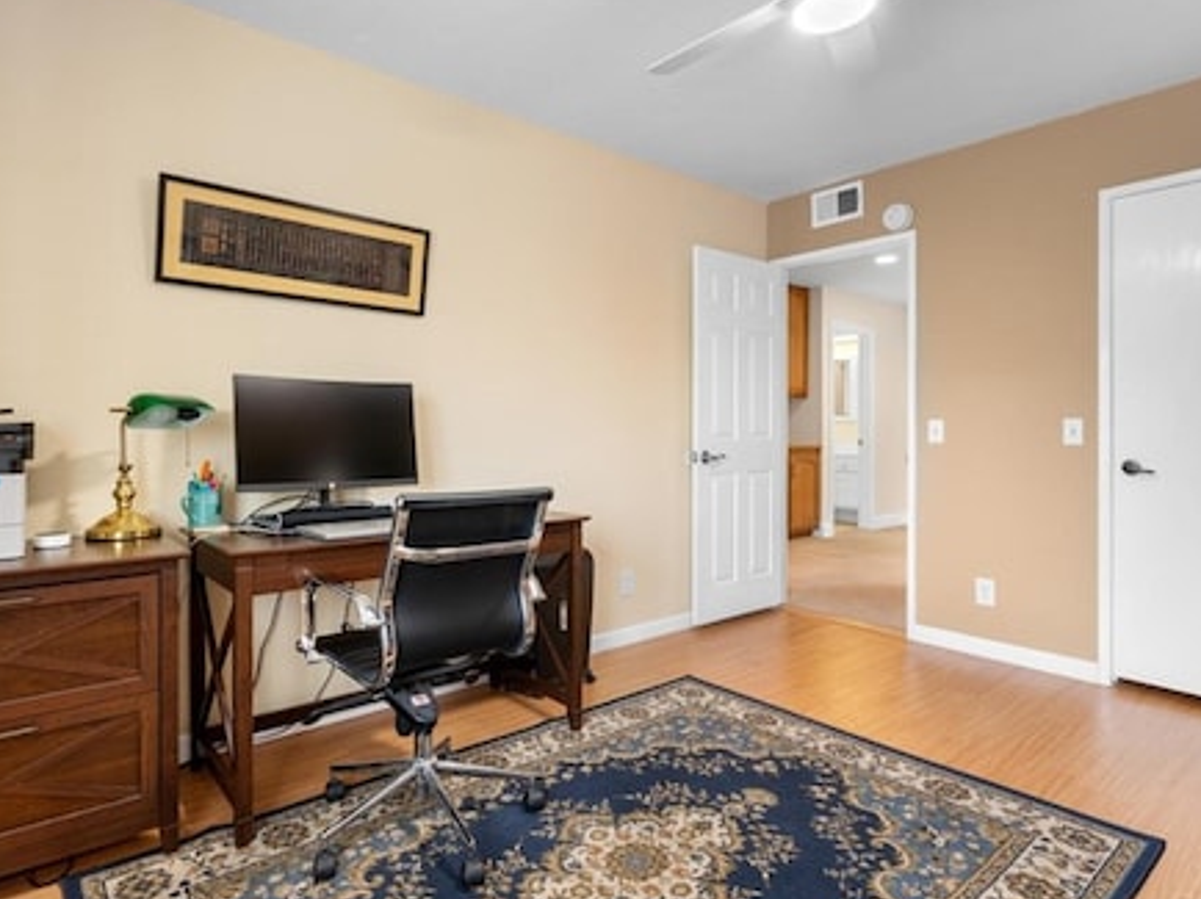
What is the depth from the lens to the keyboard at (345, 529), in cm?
214.5
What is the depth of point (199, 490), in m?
2.217
